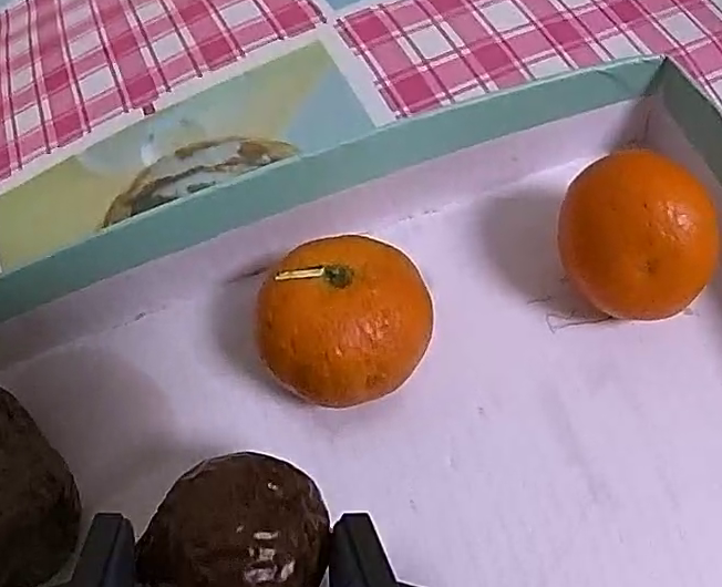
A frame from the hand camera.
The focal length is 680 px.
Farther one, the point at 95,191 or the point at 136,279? The point at 95,191, it's more distant.
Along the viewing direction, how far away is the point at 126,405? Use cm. I'd estimate 15.4 cm.
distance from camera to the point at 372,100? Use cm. It's about 18.6 cm away.
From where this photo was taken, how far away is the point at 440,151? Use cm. 15.7 cm, roughly.
